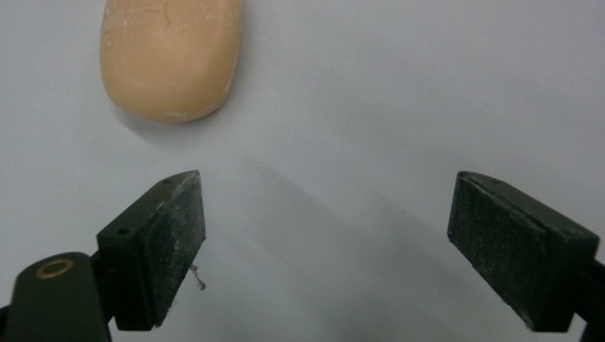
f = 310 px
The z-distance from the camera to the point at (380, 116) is 135 mm.
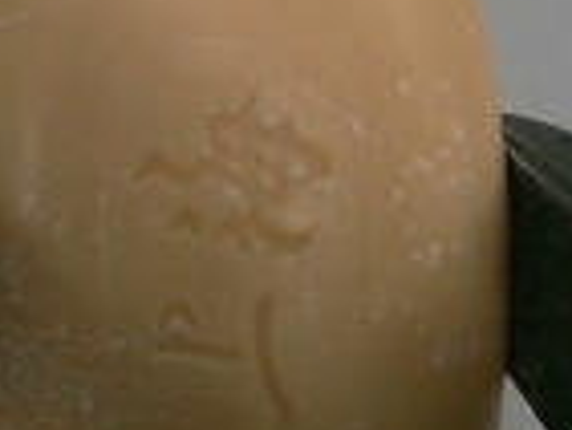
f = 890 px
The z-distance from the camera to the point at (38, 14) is 72 mm.
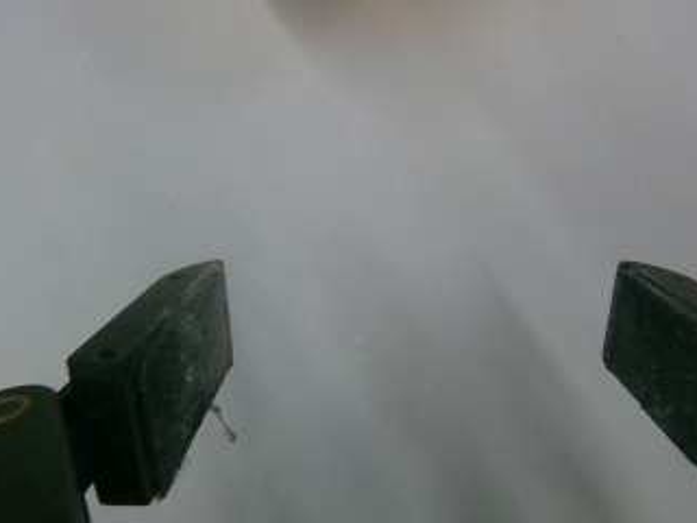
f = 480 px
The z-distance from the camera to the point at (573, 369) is 124 mm.
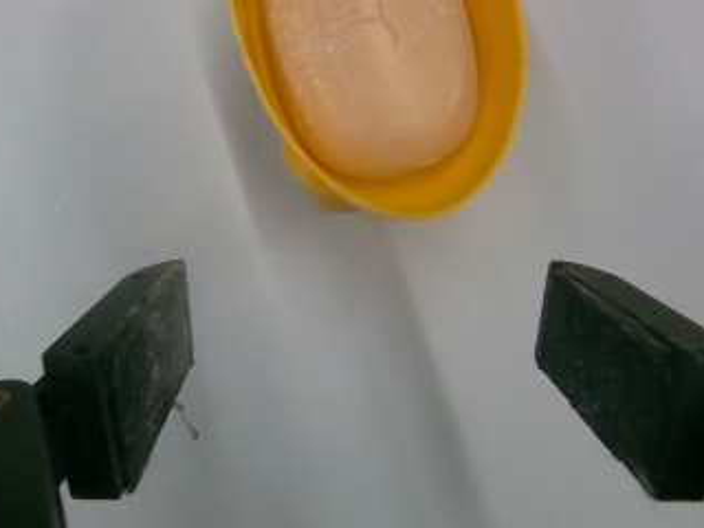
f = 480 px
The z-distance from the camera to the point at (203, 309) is 163 mm.
